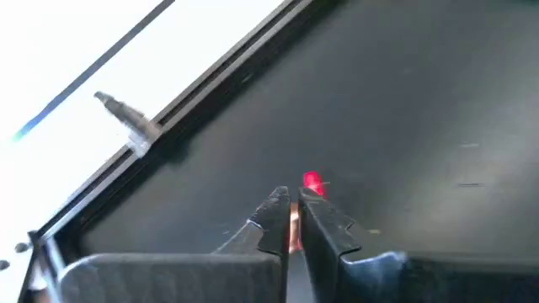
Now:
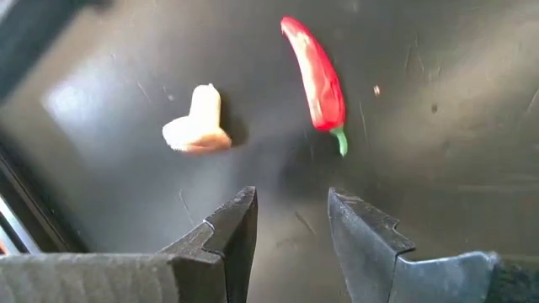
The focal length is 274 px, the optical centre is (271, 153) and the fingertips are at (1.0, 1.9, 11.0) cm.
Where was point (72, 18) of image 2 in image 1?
[156, 170]
